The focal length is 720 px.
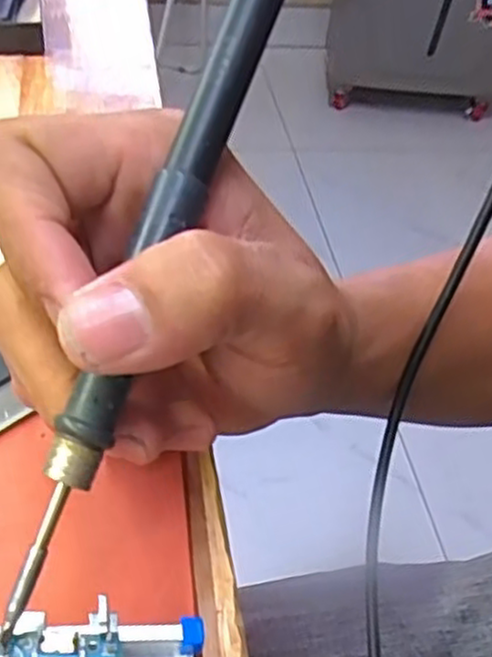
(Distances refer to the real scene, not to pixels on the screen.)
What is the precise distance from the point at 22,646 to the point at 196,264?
0.09 metres

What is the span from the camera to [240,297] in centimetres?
15.2

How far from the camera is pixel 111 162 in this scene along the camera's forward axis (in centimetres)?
17.0

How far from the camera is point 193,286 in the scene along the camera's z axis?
0.481 feet

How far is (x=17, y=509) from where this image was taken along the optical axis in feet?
0.65

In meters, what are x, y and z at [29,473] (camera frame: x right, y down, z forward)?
(-0.064, 0.043, 0.206)

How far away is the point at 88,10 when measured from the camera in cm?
65.9

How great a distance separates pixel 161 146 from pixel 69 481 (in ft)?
0.26

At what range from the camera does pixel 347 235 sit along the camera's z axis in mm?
1917

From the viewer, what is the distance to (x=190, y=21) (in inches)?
75.35

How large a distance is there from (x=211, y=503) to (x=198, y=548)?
0.02 metres

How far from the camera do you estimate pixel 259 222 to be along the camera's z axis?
18.8 centimetres

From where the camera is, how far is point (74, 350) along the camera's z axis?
144 millimetres

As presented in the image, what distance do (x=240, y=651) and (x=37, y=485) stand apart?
0.07 metres

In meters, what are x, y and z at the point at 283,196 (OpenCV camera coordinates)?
(0.078, -0.292, 1.853)

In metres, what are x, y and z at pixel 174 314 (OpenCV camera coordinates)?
(-0.015, -0.002, 0.147)
